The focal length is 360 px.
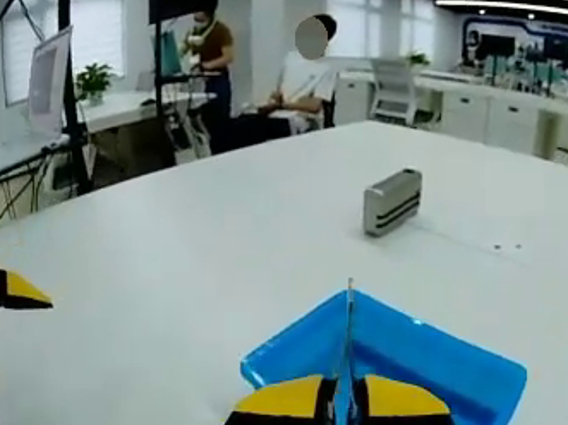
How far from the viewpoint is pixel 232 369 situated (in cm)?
29.5

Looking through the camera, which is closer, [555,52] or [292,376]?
[292,376]

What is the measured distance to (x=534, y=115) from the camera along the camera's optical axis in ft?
6.155

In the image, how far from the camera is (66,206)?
64.5cm

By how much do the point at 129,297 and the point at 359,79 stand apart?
2862 mm

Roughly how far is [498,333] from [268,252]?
0.290 m

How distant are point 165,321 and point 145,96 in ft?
8.186

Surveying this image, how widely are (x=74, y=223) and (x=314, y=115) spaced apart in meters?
1.746

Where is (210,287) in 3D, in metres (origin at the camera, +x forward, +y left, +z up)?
(0.405, 0.086, -0.085)

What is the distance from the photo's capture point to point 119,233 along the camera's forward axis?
1.744 feet

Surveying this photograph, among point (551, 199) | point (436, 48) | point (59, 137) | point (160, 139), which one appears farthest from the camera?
point (436, 48)

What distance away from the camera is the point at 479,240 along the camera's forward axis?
1.482 ft

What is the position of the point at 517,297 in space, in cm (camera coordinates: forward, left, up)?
(33.7, -25.6, -9.9)

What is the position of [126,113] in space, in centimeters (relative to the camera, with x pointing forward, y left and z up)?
(189.8, 92.4, 54.8)

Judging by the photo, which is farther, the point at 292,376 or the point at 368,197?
the point at 368,197

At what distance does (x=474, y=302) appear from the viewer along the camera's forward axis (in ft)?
1.122

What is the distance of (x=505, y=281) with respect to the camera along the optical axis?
36.6 cm

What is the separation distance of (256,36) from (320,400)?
3856mm

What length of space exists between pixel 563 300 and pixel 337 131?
2.693 ft

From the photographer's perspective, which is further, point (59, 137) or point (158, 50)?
point (158, 50)

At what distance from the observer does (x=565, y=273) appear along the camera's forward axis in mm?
358

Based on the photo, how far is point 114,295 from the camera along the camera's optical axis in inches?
15.42

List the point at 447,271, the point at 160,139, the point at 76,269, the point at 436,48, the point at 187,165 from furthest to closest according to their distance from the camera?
the point at 436,48
the point at 160,139
the point at 187,165
the point at 76,269
the point at 447,271
